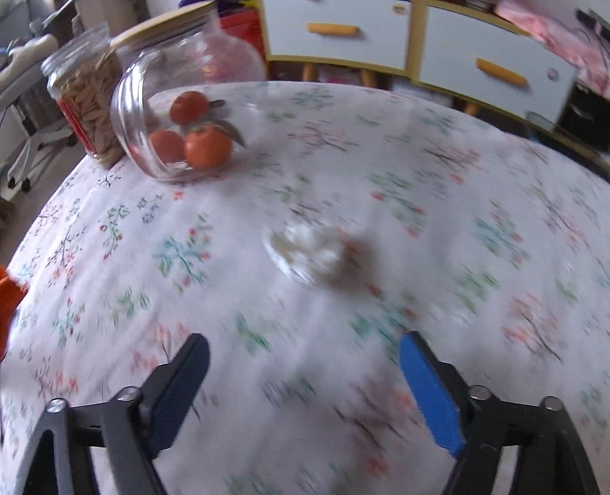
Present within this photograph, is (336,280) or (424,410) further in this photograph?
(336,280)

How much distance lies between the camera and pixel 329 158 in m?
0.180

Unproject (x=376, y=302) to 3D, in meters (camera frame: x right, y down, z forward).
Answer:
(0.035, 0.022, 0.122)

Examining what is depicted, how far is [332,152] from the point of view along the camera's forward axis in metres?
0.183

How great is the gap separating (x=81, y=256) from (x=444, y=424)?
9.48 inches

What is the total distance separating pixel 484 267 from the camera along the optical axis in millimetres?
131

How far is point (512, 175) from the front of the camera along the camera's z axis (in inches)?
6.81

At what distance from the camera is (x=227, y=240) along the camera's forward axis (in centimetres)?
14.7

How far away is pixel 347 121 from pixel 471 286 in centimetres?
16.7

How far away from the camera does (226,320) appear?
0.122m

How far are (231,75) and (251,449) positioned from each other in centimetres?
21.4

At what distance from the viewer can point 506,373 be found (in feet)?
0.323

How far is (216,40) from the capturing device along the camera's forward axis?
12.5cm

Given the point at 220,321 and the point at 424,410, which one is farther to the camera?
the point at 220,321

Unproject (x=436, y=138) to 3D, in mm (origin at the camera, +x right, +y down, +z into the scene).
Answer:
(116, -104, 193)

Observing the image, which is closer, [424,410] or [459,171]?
[424,410]

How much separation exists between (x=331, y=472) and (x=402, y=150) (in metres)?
0.209
